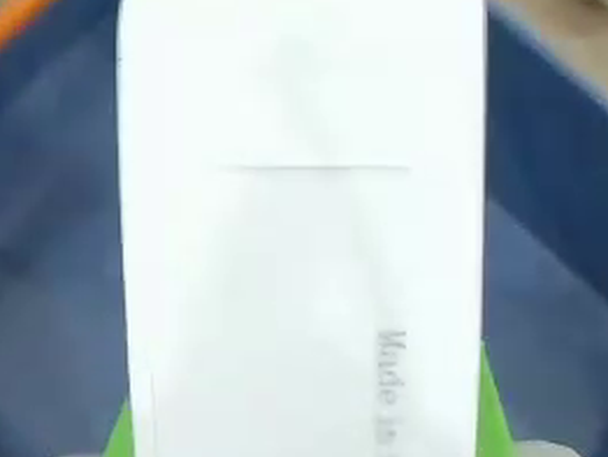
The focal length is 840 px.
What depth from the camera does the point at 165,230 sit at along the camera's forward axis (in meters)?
0.10

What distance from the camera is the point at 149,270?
3.94 inches

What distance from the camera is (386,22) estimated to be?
0.09m

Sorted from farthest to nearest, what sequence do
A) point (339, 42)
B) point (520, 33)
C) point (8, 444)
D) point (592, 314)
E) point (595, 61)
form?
1. point (595, 61)
2. point (592, 314)
3. point (8, 444)
4. point (520, 33)
5. point (339, 42)

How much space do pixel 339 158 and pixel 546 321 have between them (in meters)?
0.21

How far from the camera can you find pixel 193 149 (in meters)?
0.10

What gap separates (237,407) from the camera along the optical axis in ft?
0.33

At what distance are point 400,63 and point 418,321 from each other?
30 millimetres

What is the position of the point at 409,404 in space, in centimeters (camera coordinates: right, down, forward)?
(1.3, 2.1, 9.9)

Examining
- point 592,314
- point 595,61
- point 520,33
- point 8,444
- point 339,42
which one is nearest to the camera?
point 339,42

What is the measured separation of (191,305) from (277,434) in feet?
0.06

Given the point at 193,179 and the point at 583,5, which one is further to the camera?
the point at 583,5

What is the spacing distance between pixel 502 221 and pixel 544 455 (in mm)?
180

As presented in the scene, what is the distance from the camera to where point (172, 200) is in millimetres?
98

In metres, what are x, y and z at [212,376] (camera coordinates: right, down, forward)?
(-0.011, 0.018, 0.100)

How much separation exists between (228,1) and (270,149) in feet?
0.06

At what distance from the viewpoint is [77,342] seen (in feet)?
0.87

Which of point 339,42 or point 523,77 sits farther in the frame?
point 523,77

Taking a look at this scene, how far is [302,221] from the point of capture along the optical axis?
9.6 centimetres

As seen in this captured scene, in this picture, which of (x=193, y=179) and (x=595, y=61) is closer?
(x=193, y=179)

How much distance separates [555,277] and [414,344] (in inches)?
7.91

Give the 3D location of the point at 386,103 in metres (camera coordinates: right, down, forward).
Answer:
(0.009, -0.014, 0.092)

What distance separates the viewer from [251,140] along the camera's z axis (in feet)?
0.31
